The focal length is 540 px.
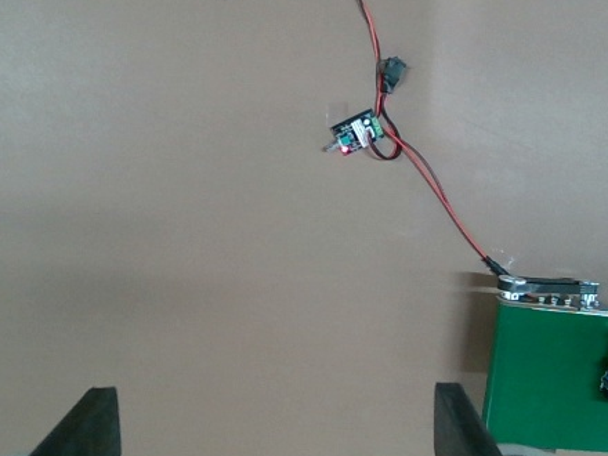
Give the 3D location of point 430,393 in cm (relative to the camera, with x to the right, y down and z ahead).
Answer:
(14.8, 19.2, 63.5)

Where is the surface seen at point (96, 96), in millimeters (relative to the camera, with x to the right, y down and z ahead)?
(-226, -143, 575)

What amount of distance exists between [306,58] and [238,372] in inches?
14.22

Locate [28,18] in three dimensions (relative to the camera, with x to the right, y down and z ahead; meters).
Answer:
(-0.295, -0.224, 0.561)

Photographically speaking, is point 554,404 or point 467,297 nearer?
point 554,404

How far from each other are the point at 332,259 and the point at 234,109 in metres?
0.20

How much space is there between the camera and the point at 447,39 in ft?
1.90

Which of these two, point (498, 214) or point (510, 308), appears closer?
point (510, 308)

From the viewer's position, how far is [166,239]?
0.60 metres

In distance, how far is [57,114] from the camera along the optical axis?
1.890ft

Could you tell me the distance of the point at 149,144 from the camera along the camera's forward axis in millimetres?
584

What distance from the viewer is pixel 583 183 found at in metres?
0.60

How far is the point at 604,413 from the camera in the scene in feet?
1.87

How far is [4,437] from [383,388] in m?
0.43

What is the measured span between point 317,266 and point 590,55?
390mm

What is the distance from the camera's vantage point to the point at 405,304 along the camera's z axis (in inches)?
24.37

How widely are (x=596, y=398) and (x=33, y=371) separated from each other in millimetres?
615

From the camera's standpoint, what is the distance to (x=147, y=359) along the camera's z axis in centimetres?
61.8

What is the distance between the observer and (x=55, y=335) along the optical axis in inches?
24.05

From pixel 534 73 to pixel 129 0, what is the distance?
453 mm
